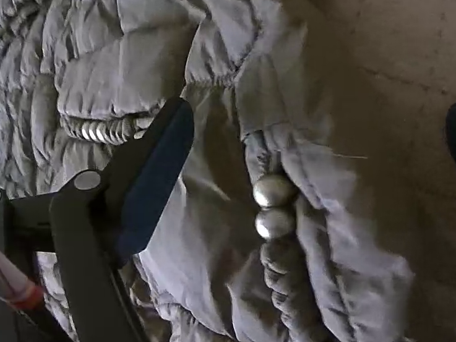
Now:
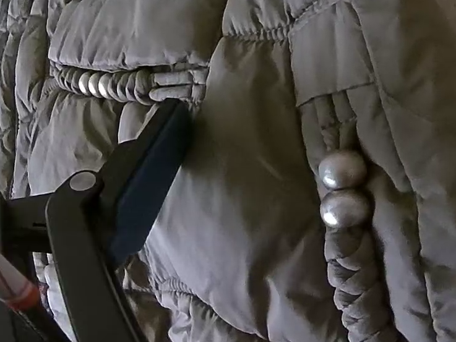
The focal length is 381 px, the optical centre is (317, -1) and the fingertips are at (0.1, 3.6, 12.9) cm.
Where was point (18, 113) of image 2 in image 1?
[36, 161]
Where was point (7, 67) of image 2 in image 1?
[24, 120]
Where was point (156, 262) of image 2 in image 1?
[150, 278]
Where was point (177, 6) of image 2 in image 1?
[149, 61]
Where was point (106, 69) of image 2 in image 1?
[101, 118]
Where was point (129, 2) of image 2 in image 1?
[114, 60]
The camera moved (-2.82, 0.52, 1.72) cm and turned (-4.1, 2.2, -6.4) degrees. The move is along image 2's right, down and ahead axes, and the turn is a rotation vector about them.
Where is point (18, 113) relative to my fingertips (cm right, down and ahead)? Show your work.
Match in image 1: (36, 161)
Lens distortion: too large to triangulate
Depth ≈ 19.4 cm
Right of the camera ≈ -20.7 cm
Down from the camera ≈ 7.9 cm
Offset = (right, down, depth) - fingertips = (-20.7, 7.9, 19.4) - (0.1, 3.6, 12.9) = (-20.8, 4.3, 6.5) cm
Between the fingers? no
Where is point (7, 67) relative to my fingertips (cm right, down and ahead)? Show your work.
Match in image 1: (24, 120)
Lens distortion: too large to triangulate
Depth ≈ 22.2 cm
Right of the camera ≈ -24.4 cm
Down from the camera ≈ 5.4 cm
Offset = (right, down, depth) - fingertips = (-24.4, 5.4, 22.2) - (0.1, 3.6, 12.9) = (-24.5, 1.8, 9.3) cm
Between the fingers? no
